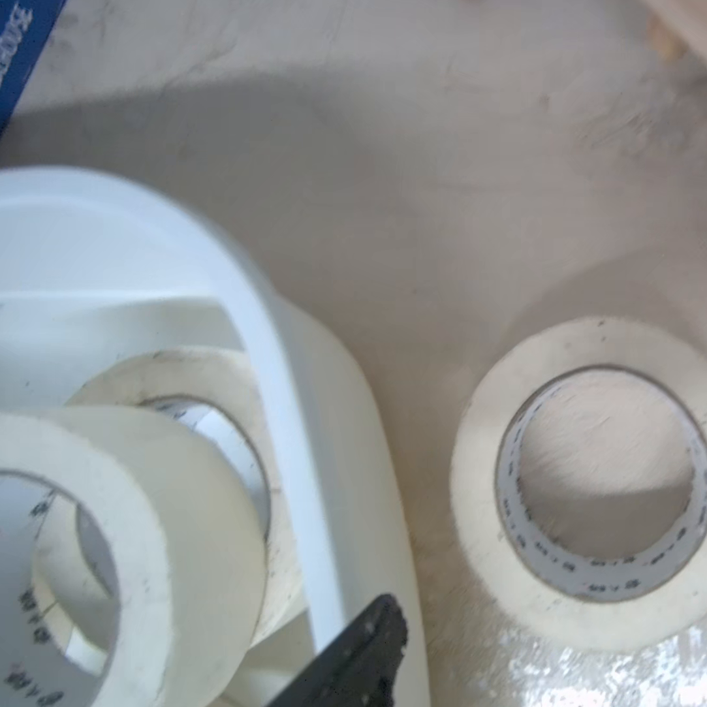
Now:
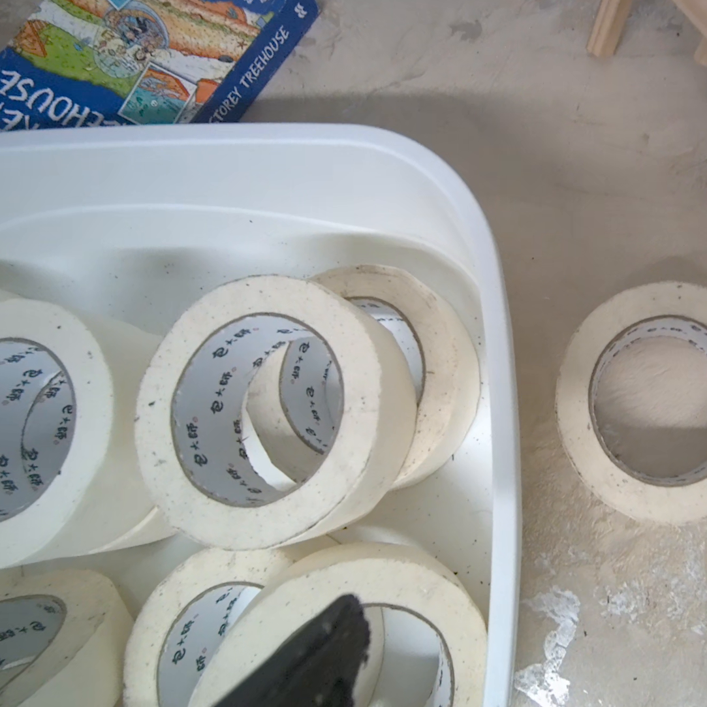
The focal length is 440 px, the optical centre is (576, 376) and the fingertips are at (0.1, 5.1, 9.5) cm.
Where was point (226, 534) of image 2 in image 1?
out of view
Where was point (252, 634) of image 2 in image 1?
out of view
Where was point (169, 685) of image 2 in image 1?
out of view
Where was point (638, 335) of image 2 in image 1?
[556, 390]
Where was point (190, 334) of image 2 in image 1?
out of view
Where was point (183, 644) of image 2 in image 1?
out of view
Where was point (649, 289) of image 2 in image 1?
[561, 332]
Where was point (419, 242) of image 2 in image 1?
[228, 309]
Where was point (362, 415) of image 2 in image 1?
[148, 608]
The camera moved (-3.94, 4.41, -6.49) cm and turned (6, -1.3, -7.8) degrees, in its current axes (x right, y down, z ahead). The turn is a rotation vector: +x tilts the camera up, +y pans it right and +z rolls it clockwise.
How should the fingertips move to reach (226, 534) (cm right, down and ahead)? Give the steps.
Same point in image 1: out of view, so can't triangulate
Depth by eye: about 18.8 cm
Right of the camera: about -15.0 cm
Down from the camera: about 6.3 cm
Offset = (right, down, depth) - fingertips = (-15.0, 6.3, 18.8) - (0.1, 5.1, 9.5) = (-15.1, 1.2, 9.3) cm
Between the fingers? no
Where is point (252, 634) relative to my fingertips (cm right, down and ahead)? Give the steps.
Same point in image 1: out of view, so can't triangulate
Depth by eye: about 17.5 cm
Right of the camera: about -12.9 cm
Down from the camera: about 9.6 cm
Offset = (right, down, depth) - fingertips = (-12.9, 9.6, 17.5) - (0.1, 5.1, 9.5) = (-13.0, 4.5, 8.0) cm
Between the fingers? no
